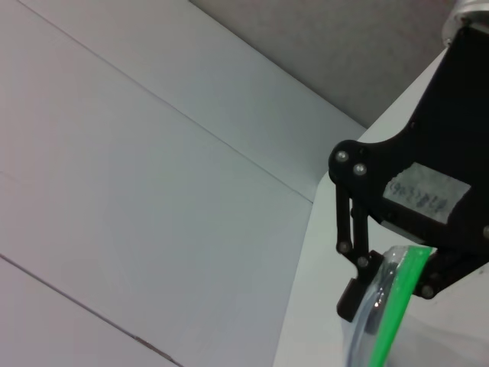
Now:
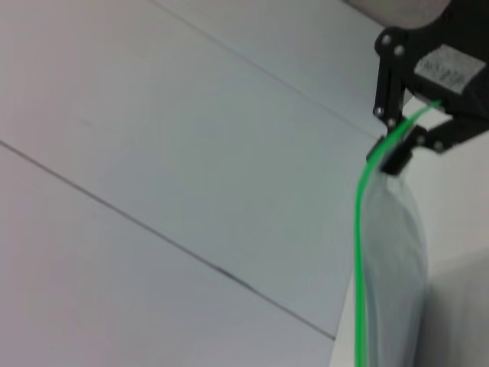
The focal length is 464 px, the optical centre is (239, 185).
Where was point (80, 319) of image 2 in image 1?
out of view
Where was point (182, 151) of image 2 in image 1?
[101, 211]
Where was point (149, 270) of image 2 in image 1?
[54, 346]
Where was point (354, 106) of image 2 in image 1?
[280, 169]
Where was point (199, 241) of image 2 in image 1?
[115, 311]
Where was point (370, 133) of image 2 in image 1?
[294, 196]
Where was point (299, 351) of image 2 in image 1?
out of view
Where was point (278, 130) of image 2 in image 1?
[205, 190]
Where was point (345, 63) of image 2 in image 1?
[271, 127]
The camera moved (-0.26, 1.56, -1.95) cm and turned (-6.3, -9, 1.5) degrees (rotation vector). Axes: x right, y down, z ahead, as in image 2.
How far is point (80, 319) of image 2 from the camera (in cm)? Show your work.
In image 1: out of view, so can't triangulate
Depth ~ 49.8 cm
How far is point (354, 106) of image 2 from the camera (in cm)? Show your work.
In image 1: (280, 169)
Lens distortion: small
With the camera's turn undone = (280, 169) rotated by (6.3, 9, -1.5) degrees = (355, 114)
Parallax in y = 114 - 106 = 8 px, too small to triangulate
Depth ~ 83.4 cm
